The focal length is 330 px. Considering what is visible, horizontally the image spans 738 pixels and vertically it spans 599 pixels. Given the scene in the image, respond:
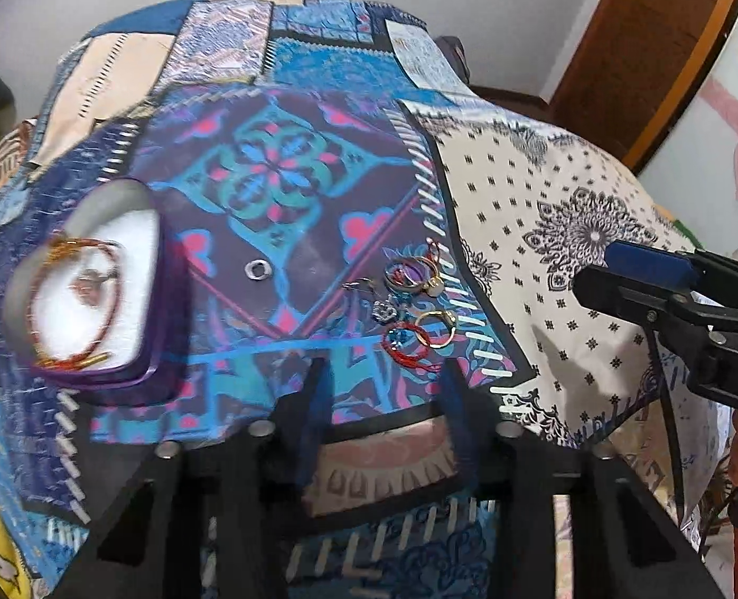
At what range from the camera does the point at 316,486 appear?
10.0 cm

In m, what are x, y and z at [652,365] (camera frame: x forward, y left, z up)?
(0.135, -0.167, -0.042)

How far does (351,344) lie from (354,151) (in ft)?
0.367

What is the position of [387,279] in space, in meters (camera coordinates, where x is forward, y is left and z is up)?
(0.157, -0.009, 0.010)

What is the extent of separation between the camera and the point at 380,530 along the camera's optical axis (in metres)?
0.093

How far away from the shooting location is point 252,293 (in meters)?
0.135

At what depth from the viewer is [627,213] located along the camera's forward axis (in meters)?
0.180

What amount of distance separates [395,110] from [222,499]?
0.826ft

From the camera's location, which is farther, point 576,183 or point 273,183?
point 576,183

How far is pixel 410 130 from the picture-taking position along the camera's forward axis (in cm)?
20.0

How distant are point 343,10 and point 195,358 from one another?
2.205 ft

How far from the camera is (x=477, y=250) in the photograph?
7.33 inches

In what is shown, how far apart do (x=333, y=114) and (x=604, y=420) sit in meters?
0.252

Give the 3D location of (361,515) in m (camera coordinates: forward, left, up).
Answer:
(0.096, 0.004, -0.076)

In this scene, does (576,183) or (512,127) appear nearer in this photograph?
(576,183)

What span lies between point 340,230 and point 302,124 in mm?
80

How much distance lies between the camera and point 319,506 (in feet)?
0.313

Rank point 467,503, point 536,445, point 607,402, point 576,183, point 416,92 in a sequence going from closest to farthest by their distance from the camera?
point 536,445 → point 467,503 → point 607,402 → point 576,183 → point 416,92

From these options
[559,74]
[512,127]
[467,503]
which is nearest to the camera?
[467,503]

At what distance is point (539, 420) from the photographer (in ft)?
0.398

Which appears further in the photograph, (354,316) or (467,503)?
(354,316)

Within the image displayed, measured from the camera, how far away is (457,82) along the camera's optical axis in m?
0.459

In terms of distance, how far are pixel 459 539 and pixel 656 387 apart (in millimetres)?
149
